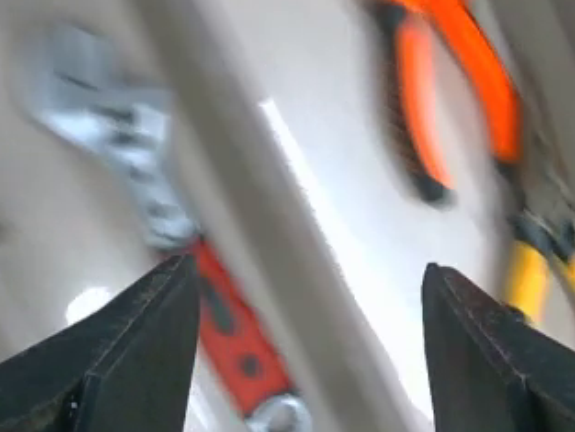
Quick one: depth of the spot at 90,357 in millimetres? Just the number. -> 94
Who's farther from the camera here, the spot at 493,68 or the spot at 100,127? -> spot at 100,127
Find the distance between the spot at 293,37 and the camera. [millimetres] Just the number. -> 282
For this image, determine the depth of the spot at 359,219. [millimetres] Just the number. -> 293
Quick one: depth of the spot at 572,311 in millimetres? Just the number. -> 324
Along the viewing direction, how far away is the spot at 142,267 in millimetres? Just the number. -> 390
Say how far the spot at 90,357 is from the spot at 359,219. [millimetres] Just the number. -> 208
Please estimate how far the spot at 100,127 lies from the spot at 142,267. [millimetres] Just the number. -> 77
